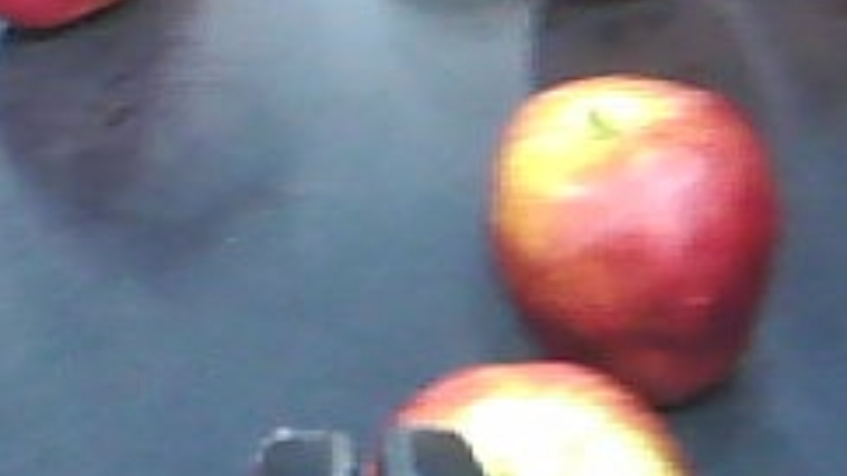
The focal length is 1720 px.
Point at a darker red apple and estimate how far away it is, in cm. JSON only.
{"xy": [635, 201], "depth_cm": 43.6}
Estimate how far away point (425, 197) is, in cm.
56.4
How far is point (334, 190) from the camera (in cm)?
57.5
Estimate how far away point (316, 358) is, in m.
0.506
